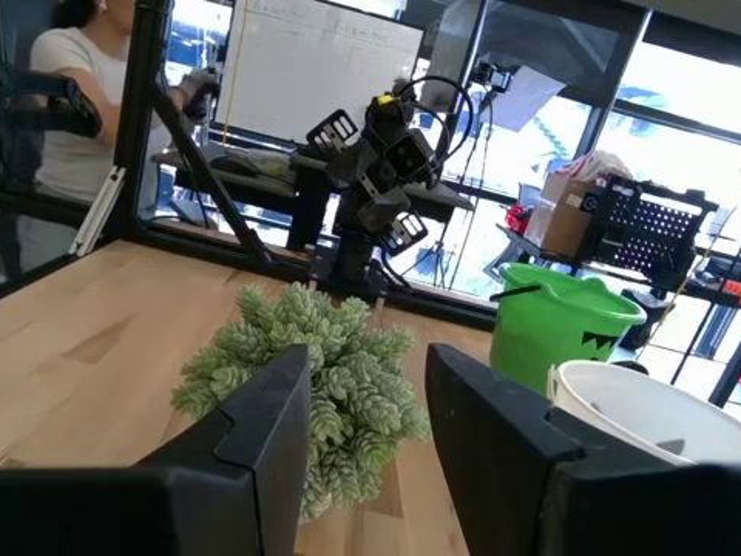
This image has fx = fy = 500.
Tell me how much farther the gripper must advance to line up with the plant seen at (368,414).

5.2 in more.

